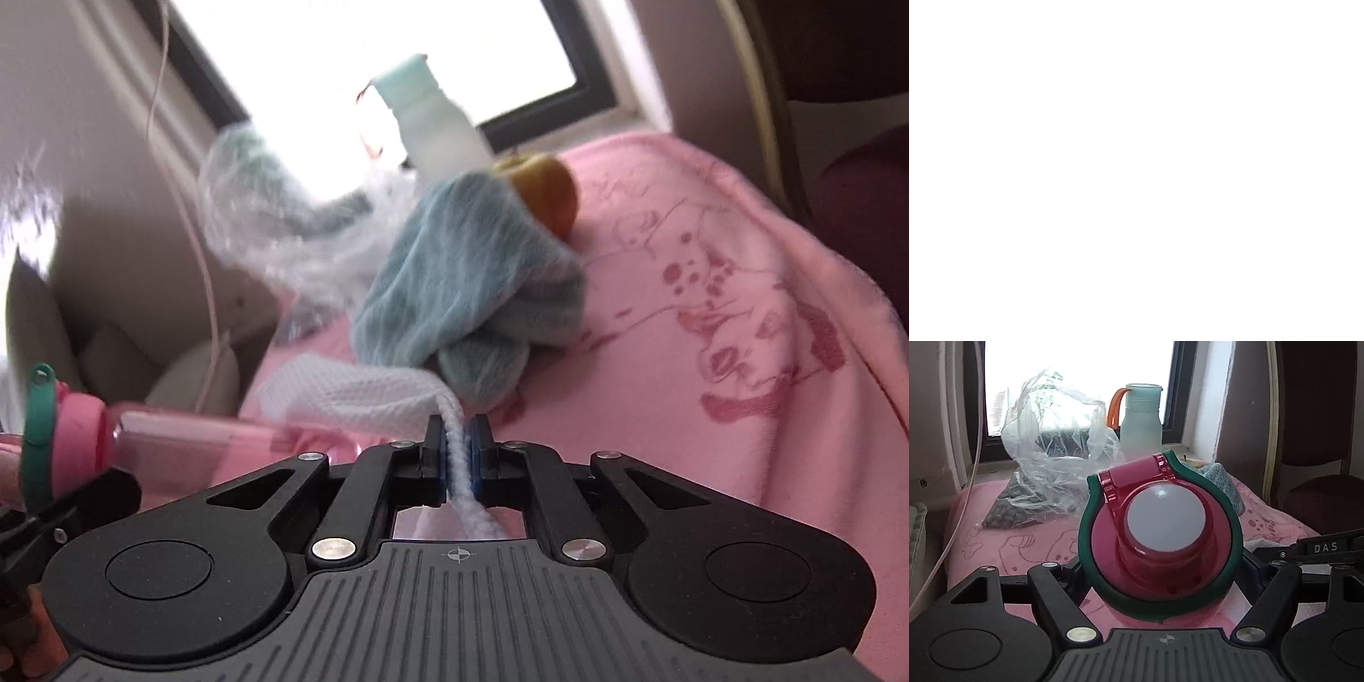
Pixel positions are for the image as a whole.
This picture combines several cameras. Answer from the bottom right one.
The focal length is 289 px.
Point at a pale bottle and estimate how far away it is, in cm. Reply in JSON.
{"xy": [1143, 420], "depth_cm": 41.3}
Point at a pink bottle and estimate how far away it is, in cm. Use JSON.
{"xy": [1160, 538], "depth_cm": 9.8}
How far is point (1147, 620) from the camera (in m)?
0.103
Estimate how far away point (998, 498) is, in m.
0.362
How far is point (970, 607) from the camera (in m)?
0.061
